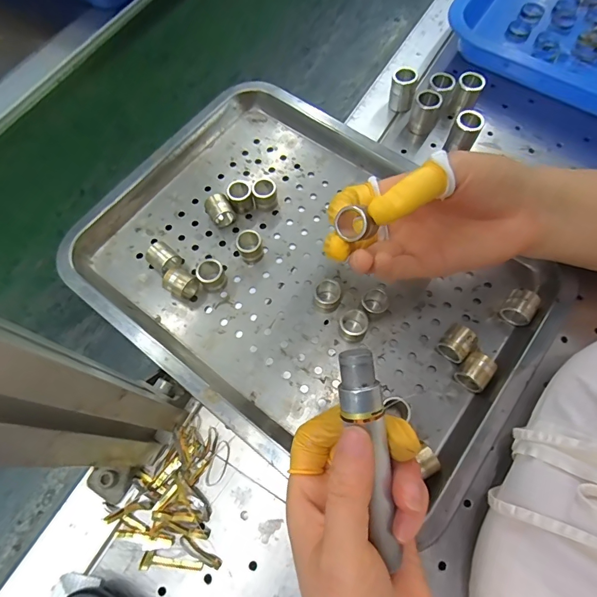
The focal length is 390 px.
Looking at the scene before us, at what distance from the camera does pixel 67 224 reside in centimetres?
35.4

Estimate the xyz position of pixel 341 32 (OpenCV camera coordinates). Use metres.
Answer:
(0.048, -0.296, 0.438)

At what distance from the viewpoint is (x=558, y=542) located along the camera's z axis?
6.77 inches

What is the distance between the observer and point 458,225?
0.243m

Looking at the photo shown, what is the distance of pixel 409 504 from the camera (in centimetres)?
16.9

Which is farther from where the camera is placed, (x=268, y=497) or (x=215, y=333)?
(x=215, y=333)

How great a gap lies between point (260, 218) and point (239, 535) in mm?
234

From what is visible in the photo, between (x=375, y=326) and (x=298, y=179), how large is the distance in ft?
0.491

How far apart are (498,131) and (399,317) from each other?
0.216 metres

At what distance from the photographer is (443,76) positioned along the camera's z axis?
14.14 inches

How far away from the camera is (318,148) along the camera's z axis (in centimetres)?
35.9

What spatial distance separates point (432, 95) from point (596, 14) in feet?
0.824

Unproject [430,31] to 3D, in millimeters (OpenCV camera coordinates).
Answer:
(145, -293, 432)

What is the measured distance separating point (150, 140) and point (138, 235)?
0.381 ft

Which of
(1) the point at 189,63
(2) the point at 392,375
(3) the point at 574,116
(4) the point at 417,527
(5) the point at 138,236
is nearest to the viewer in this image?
(4) the point at 417,527

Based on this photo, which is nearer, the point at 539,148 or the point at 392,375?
the point at 392,375

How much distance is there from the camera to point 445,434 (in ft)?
0.870

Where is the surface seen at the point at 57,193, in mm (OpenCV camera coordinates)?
(-221, -97, 361)

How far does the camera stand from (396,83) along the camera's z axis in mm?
358

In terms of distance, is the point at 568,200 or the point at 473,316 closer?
the point at 568,200

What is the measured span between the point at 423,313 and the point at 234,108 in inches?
10.10

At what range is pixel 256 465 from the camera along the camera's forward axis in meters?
0.263

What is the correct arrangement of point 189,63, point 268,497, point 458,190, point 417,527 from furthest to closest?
point 189,63 → point 268,497 → point 458,190 → point 417,527
